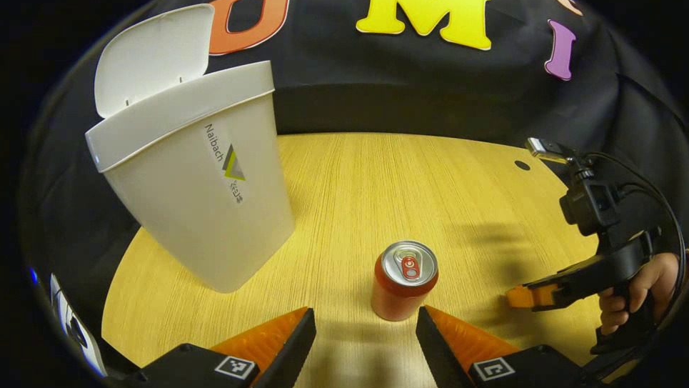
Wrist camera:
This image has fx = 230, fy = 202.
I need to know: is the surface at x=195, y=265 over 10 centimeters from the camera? yep
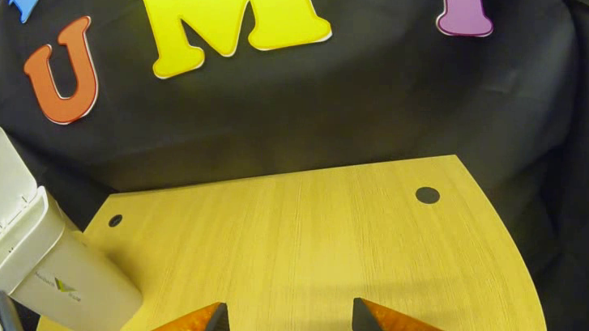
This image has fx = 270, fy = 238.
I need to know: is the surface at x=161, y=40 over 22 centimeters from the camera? yep
